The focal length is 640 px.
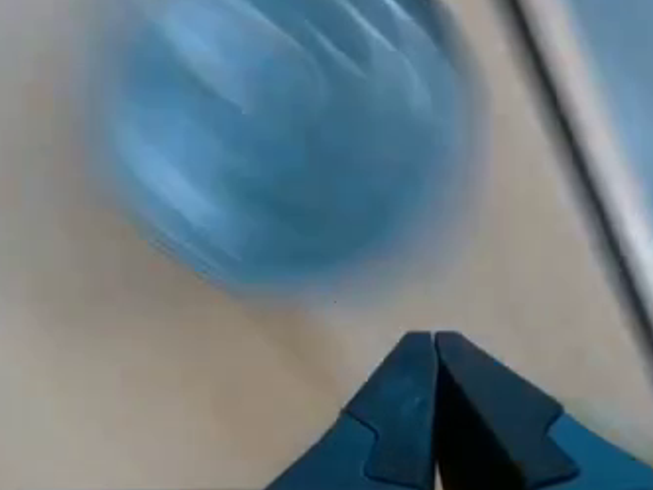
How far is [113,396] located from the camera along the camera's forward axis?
0.208 m

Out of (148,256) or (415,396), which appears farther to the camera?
(148,256)

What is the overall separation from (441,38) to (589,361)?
12.4 centimetres

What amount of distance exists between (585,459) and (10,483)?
201mm

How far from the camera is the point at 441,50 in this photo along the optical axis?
0.208 meters

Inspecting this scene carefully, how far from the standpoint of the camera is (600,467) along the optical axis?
0.060m

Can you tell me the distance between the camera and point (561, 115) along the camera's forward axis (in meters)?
0.219

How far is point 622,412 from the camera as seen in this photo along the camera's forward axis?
0.224 metres

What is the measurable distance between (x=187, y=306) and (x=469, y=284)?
0.093 meters

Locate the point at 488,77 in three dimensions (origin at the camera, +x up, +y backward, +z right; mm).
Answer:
(57, -213, 55)

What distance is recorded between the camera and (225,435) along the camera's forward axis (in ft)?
0.693

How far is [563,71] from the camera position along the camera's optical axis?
8.66 inches

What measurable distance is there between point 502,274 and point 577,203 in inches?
1.50

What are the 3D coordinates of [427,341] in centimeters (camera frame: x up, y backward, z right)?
(-1.5, -10.0, 1.6)

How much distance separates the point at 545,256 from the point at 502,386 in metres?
0.149

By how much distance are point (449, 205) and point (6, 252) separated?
0.140 metres

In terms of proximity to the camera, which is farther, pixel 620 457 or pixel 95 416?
pixel 95 416

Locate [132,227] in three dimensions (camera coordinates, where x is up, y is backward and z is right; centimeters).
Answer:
(0.5, -20.3, -5.9)

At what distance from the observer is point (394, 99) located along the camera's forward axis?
206 millimetres

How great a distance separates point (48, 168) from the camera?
20.0 cm
